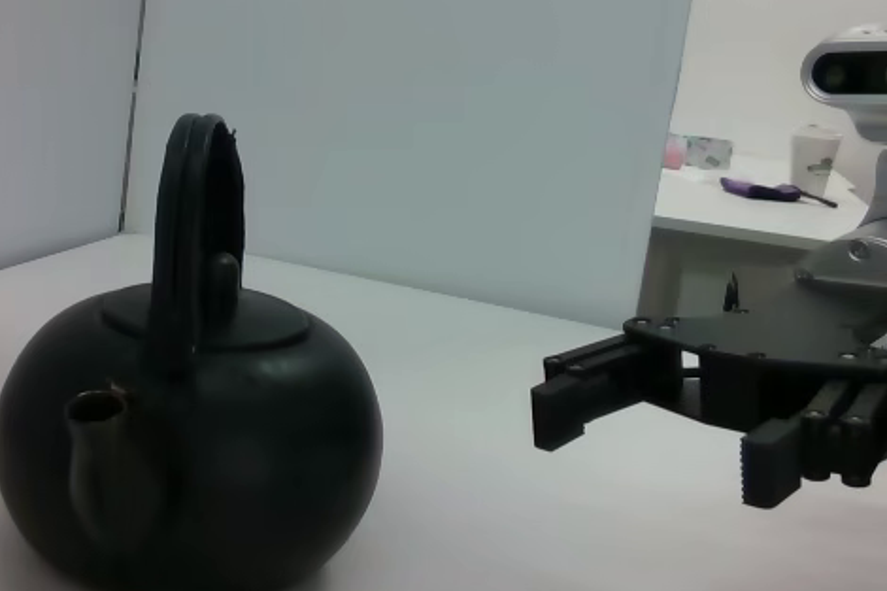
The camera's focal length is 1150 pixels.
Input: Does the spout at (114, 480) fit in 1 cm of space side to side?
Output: no
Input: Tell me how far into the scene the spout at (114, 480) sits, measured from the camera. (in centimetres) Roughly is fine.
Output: 32 cm
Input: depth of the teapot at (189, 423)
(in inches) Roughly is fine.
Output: 14 in
